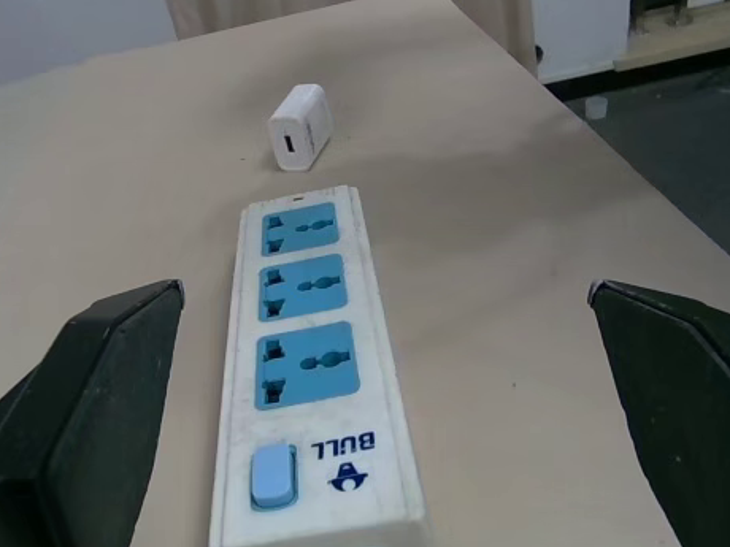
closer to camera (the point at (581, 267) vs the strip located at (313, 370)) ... the strip located at (313, 370)
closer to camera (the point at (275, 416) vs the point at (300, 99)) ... the point at (275, 416)
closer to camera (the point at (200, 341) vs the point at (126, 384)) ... the point at (126, 384)
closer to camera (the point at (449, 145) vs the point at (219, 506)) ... the point at (219, 506)
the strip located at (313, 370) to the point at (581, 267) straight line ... 0.134 m
